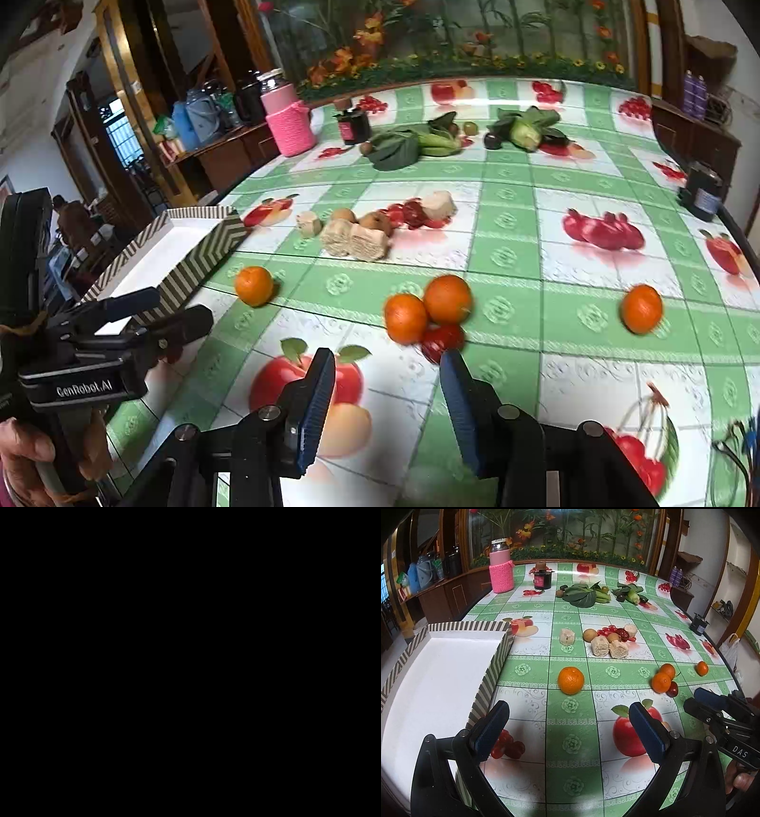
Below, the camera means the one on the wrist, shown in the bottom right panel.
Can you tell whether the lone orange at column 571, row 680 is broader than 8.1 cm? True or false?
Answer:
False
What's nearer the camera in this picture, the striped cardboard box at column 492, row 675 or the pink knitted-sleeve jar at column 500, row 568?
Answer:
The striped cardboard box
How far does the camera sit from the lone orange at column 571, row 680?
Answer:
16.7 cm
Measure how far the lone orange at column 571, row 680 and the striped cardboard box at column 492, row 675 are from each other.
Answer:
9.5 cm
